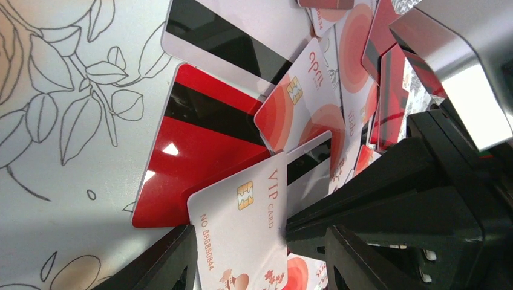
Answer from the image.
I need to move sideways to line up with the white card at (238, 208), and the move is 0.01 metres to the left.
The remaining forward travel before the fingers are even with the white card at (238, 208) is 0.02 metres.
